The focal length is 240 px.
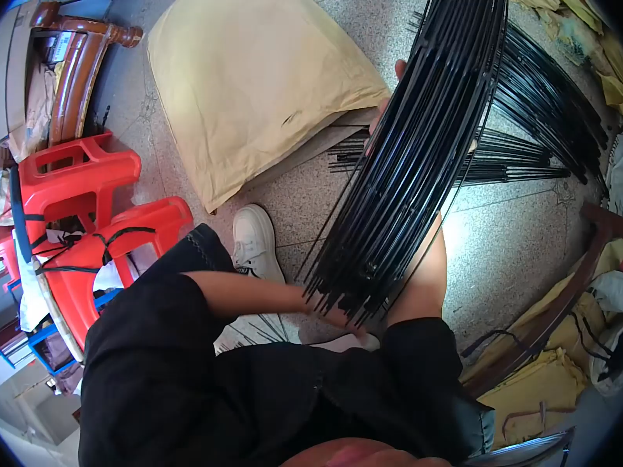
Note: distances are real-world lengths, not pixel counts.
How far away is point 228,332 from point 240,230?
0.462 metres

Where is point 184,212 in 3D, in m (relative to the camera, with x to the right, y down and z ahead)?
(-0.388, -0.062, 0.658)

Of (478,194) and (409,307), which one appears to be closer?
(409,307)

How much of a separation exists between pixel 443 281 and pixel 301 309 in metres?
0.209

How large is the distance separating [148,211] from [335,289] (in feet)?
1.907

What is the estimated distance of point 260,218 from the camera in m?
0.552

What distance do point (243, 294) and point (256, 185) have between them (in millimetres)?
334

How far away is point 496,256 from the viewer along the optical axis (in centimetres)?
44.5

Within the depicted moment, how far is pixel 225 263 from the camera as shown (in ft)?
1.412

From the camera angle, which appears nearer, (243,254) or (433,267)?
(433,267)

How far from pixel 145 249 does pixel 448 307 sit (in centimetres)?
114.4

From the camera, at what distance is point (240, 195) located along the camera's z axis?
1.914ft

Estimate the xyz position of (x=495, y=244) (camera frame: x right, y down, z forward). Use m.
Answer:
(0.432, 0.029, 0.440)

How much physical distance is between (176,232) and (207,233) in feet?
0.912

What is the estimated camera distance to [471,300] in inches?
19.49

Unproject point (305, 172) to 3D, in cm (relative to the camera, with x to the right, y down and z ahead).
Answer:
(-1.3, -13.4, 51.7)

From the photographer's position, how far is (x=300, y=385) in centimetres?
17.8

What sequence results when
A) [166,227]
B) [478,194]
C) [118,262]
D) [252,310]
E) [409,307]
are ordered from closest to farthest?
[409,307]
[252,310]
[478,194]
[166,227]
[118,262]

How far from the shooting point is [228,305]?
28.9 centimetres

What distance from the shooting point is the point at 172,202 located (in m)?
0.655

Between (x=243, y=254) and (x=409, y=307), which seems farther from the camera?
(x=243, y=254)

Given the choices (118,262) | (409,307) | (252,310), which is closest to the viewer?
(409,307)

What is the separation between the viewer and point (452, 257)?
0.482m
